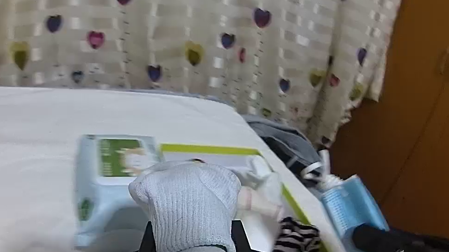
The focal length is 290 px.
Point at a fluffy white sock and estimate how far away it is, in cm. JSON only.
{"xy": [188, 199], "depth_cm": 10.1}
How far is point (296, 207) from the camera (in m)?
0.330
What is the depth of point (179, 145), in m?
0.386
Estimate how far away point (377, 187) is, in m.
0.894
